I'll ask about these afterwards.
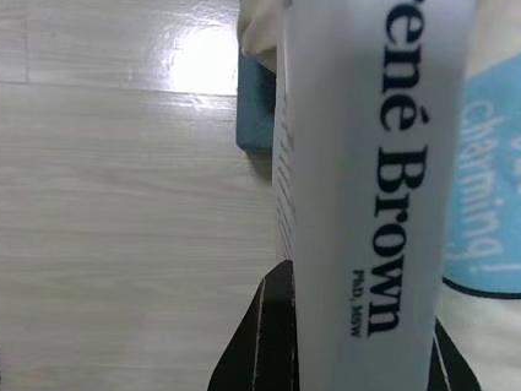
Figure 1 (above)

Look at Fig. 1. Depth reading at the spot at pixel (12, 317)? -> 64.5 cm
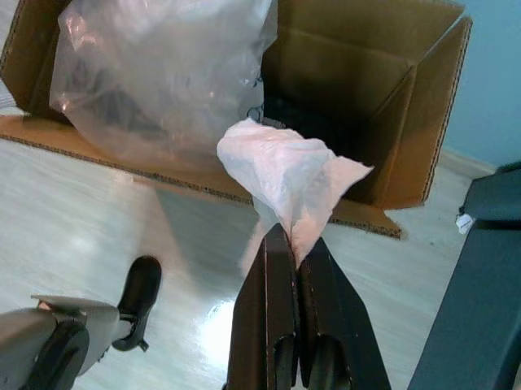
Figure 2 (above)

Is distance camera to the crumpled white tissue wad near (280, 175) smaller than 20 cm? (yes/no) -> yes
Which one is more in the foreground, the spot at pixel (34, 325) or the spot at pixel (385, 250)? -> the spot at pixel (34, 325)
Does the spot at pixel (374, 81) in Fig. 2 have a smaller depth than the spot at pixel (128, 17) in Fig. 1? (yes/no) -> yes
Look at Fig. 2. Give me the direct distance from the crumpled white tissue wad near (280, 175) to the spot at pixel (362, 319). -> 4.3 cm
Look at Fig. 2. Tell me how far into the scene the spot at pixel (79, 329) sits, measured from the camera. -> 34.6 cm
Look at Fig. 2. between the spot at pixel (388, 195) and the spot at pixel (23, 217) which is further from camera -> the spot at pixel (23, 217)
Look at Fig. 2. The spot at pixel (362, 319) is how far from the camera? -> 7.0 cm
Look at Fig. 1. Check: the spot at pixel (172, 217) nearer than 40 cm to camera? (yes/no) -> no
